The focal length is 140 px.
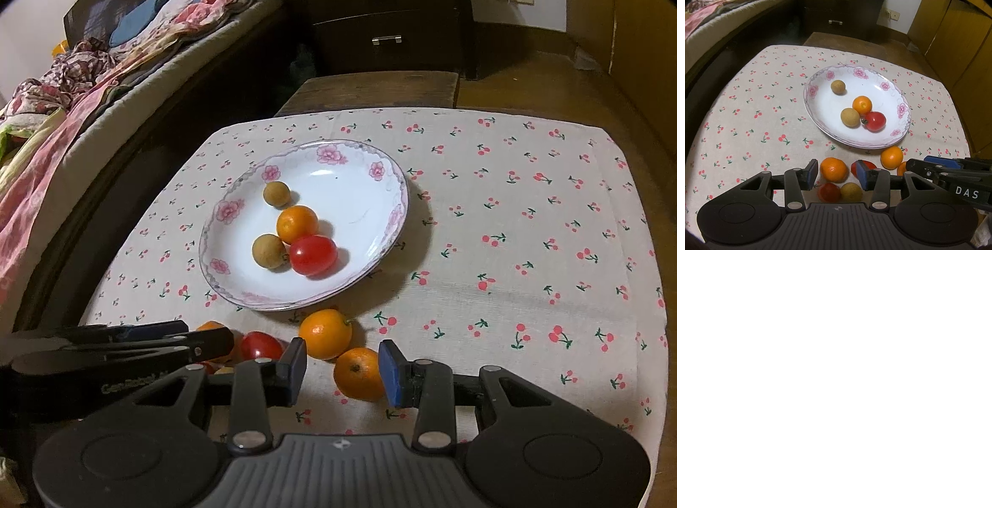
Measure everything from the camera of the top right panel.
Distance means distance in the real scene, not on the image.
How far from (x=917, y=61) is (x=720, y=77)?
1330mm

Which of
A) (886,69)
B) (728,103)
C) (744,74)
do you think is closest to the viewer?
(728,103)

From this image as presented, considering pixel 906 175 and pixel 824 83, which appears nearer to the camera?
pixel 906 175

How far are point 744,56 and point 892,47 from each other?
1197mm

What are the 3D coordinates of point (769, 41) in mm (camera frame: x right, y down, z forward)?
(-297, -386, 494)

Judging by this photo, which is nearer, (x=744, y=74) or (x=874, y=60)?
(x=744, y=74)

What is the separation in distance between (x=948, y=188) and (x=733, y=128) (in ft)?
0.956

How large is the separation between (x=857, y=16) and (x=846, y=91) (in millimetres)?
841

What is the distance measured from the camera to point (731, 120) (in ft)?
0.655

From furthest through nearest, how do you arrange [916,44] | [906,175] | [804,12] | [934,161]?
[916,44] > [804,12] > [934,161] > [906,175]

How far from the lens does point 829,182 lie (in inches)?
7.25

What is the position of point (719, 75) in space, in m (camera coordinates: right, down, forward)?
(-0.282, -0.129, 0.239)

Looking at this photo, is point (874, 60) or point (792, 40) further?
point (792, 40)

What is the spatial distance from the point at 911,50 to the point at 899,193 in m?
1.371

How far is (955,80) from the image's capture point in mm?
601

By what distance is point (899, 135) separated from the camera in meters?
0.204

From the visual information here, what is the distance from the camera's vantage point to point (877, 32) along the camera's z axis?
44.93 inches

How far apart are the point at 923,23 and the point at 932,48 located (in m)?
0.303

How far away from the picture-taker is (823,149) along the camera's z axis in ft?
0.684

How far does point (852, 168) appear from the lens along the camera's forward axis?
0.194m

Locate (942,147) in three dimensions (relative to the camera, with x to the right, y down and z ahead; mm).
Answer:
(224, 40, 243)

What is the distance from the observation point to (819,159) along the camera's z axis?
0.199 m

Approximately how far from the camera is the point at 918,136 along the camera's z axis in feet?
0.812
